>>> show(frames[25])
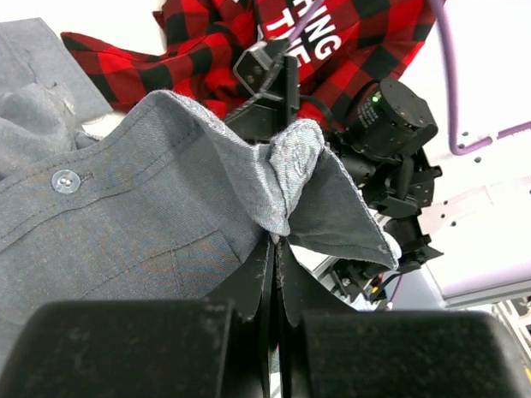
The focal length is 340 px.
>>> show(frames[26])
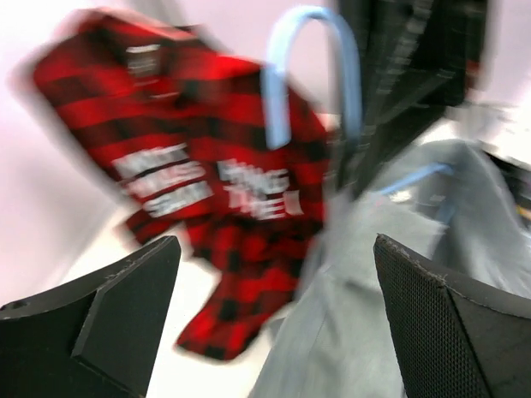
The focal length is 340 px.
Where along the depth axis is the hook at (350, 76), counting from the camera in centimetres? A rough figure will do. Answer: 16 centimetres
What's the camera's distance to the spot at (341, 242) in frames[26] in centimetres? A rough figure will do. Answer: 18 centimetres
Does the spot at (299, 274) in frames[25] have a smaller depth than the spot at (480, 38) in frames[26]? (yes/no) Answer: yes
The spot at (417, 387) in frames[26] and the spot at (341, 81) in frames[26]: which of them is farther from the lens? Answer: the spot at (341, 81) in frames[26]
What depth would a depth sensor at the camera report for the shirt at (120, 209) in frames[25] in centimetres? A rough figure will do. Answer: 18 centimetres
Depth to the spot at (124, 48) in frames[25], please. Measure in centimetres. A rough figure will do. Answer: 43 centimetres
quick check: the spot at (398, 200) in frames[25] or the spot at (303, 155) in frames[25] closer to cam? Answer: the spot at (303, 155) in frames[25]
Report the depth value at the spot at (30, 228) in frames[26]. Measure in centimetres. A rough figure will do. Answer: 63 centimetres
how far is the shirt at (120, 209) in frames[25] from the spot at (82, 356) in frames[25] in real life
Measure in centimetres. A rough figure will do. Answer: 16 centimetres
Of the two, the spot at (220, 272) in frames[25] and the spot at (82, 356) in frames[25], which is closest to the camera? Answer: the spot at (82, 356) in frames[25]
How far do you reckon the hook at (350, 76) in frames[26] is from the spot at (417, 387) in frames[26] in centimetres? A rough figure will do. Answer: 13 centimetres
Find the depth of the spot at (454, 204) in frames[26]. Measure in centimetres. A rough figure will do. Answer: 28 centimetres
